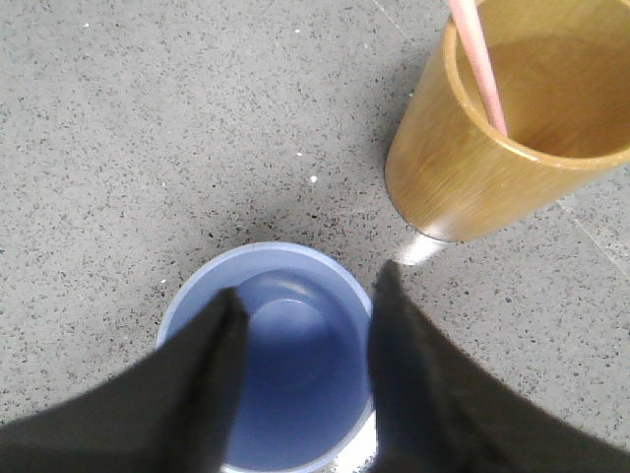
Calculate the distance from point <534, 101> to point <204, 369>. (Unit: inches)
8.3
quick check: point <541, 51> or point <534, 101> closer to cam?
point <541, 51>
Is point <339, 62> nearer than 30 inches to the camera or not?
Yes
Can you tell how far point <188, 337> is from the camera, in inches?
3.6
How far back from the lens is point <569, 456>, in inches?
2.4
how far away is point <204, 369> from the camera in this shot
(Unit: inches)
3.3
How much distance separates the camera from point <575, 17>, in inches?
7.1
